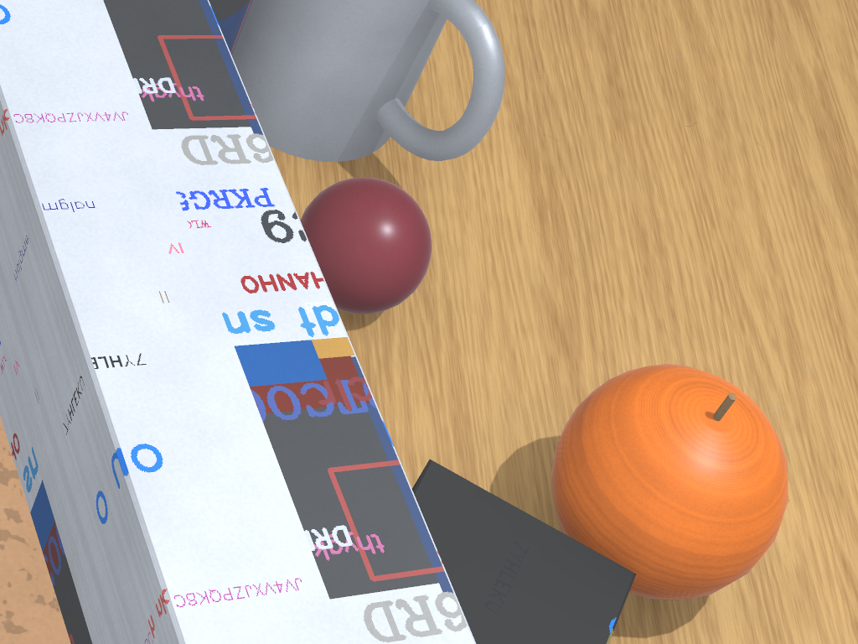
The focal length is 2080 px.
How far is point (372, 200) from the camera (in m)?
0.636
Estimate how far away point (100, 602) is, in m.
0.410
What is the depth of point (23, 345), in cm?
44.1
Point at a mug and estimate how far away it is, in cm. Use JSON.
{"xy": [361, 75], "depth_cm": 67.2}
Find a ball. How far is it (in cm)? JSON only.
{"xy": [368, 243], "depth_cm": 63.1}
